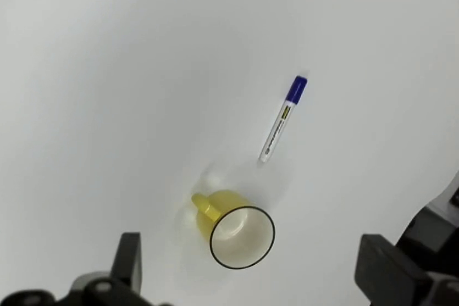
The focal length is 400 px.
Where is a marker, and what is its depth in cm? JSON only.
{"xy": [299, 83], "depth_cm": 57.9}
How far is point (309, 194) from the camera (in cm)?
65.8
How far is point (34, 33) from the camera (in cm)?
48.9
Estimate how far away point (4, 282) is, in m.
0.591
